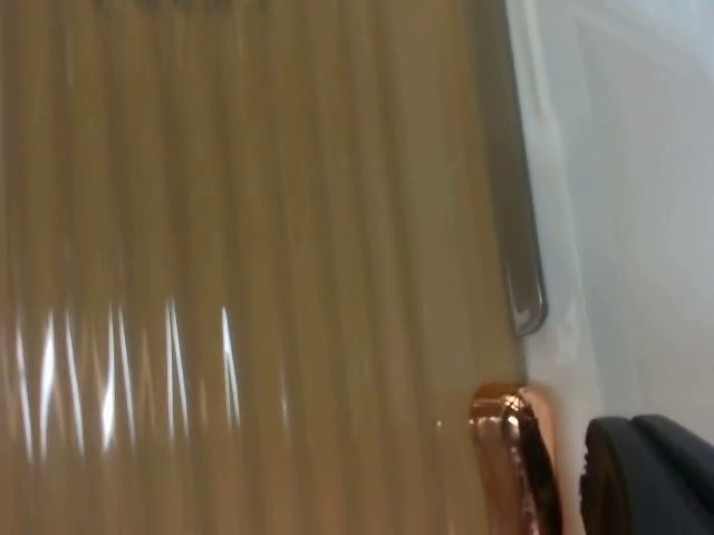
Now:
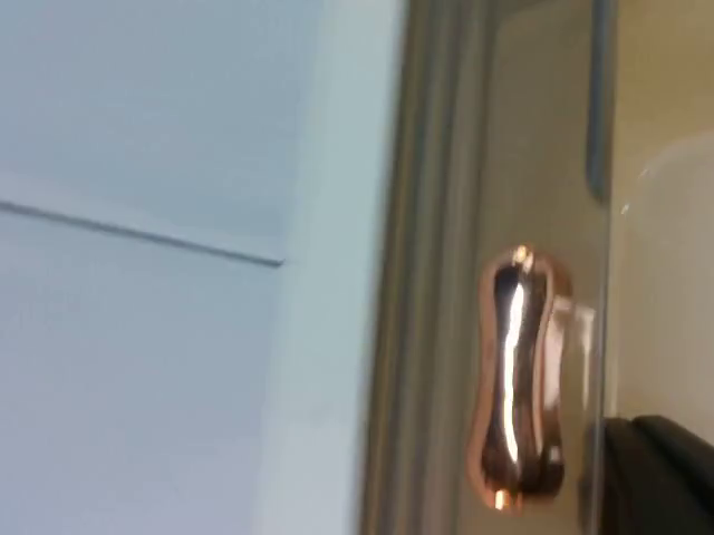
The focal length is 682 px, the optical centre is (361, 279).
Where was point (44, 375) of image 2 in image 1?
out of view
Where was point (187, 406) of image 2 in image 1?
out of view
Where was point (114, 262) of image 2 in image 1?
out of view
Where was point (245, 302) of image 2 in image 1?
out of view
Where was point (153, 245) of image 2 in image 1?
out of view
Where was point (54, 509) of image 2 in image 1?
out of view
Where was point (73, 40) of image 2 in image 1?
out of view
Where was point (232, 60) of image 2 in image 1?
out of view
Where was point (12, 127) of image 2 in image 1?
out of view
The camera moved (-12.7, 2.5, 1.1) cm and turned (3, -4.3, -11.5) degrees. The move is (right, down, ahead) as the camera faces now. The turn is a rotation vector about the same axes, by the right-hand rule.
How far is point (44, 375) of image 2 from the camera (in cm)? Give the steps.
Same point in image 1: out of view, so can't triangulate
Estimated depth ≈ 35.2 cm
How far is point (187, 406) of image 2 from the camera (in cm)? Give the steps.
Same point in image 1: out of view, so can't triangulate
Estimated depth ≈ 40.0 cm
